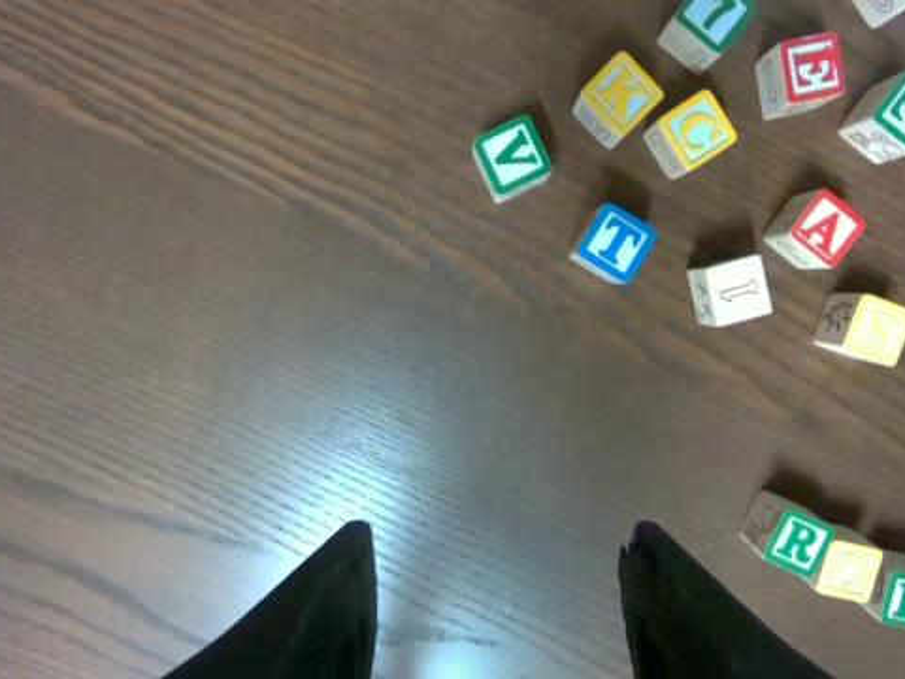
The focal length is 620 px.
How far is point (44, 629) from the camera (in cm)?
34.2
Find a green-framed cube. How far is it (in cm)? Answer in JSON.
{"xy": [513, 161], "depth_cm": 29.4}
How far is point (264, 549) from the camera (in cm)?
34.1
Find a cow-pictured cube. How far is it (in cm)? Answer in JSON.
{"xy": [815, 232], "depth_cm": 30.2}
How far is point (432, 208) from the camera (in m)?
0.325
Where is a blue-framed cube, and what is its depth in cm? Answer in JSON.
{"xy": [613, 246], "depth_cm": 29.9}
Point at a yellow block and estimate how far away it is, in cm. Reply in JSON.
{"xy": [623, 93], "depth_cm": 29.3}
